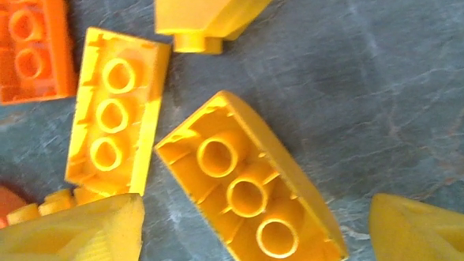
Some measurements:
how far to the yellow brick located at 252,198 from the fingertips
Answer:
Looks like 9 mm.
